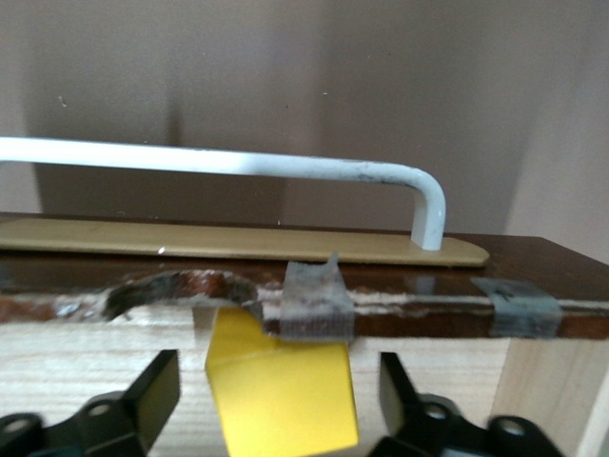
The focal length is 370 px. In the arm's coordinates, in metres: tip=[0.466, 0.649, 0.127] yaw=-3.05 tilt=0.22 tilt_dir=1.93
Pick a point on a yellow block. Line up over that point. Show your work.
Yellow block: pixel (282, 394)
Spot straight below the gripper: (282, 364)
Offset right in the image ≈ -0.001 m
Offset up in the image ≈ 0.004 m
Image right, in the arm's axes = (cos(yaw), sin(yaw)) = (cos(-3.05), sin(-3.05)) = (-0.996, -0.091)
Image up, in the arm's axes = (-sin(yaw), cos(yaw)) = (0.091, -0.996)
Move = offset right × image right + offset up × image up = -0.001 × (-0.996, -0.091) + 0.004 × (0.091, -0.996) = (0.001, -0.004) m
Goal = tip + move = (0.466, 0.649) + (0.001, -0.004) = (0.467, 0.645) m
Length of the move = √(0.001² + (-0.004)²) = 0.004 m
Lined up to begin with (within 0.02 m)? 0.004 < 0.02, so yes
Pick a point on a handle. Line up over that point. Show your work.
Handle: pixel (15, 149)
Spot straight below the gripper: (282, 364)
Offset right in the image ≈ -0.077 m
Offset up in the image ≈ 0.097 m
Image right, in the arm's axes = (cos(yaw), sin(yaw)) = (cos(-3.05), sin(-3.05)) = (-0.996, -0.091)
Image up, in the arm's axes = (-sin(yaw), cos(yaw)) = (0.091, -0.996)
Move = offset right × image right + offset up × image up = -0.077 × (-0.996, -0.091) + 0.097 × (0.091, -0.996) = (0.086, -0.090) m
Goal = tip + move = (0.466, 0.649) + (0.086, -0.090) = (0.552, 0.559) m
Length of the move = √(0.086² + (-0.090)²) = 0.124 m
Lined up to begin with (within 0.02 m)? 0.124 ≥ 0.02, so no
